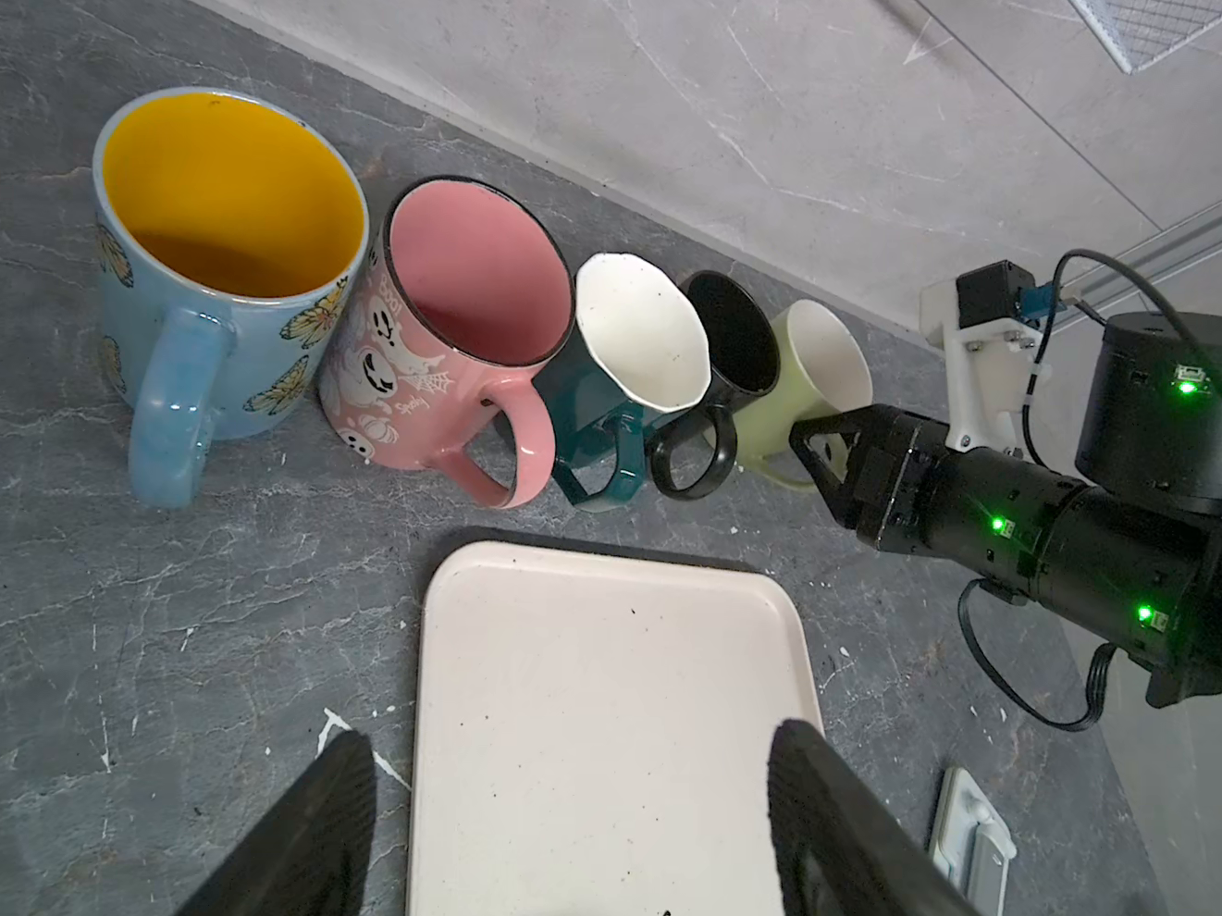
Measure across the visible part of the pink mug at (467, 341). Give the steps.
Actual size ≈ 12.8 cm
Edge pixels: (416, 469), (522, 207)
Apparent size = √((522 - 416)² + (469 - 207)²) = 283 px
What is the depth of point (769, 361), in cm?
39.5
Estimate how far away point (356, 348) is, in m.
0.265
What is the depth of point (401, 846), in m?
0.263
